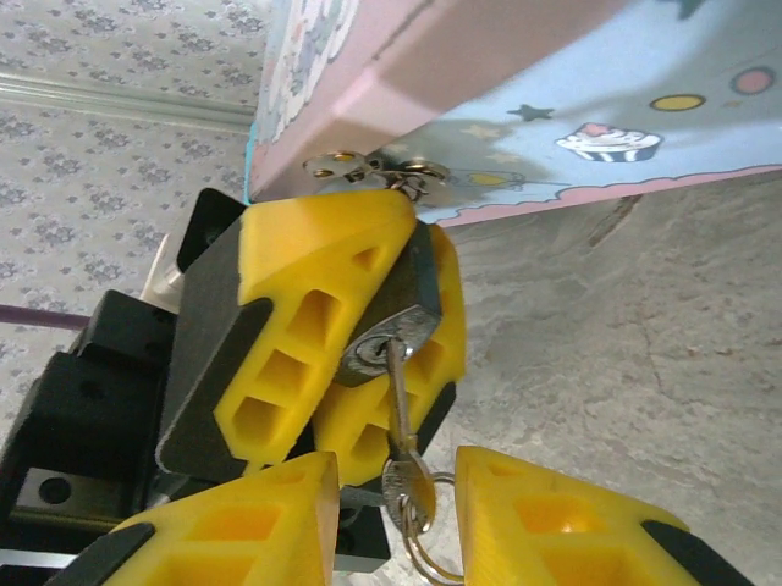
> Please give the horizontal and the vertical move that line up the jaws with the padlock at column 389, row 332. Give it in metres. A rough figure will do.
0.00 m to the left, then 0.02 m up
> The key at column 398, row 403: offset from the fingertips, in the hand frame (metres)? A rough figure will do.
0.00 m to the right, then 0.01 m up, then 0.01 m forward
> Is the padlock at column 389, row 332 beyond where the jaws end up after a 0.036 m advance along their pointing direction?
No
